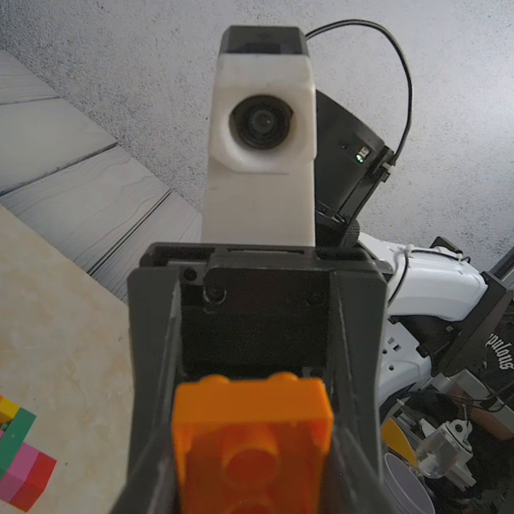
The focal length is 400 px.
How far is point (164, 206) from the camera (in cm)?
75.4
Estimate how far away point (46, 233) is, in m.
0.734
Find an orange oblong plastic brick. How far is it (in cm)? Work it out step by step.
Position in the image: (252, 431)
Edges: (175, 458), (325, 458)
Span in pixels = 325 - 175 = 150 px
Real span: about 2.9 cm
Distance from the camera = focal length * real span / span in pixels = 400 * 2.9 / 150 = 7.7 cm
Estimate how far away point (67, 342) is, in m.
0.568
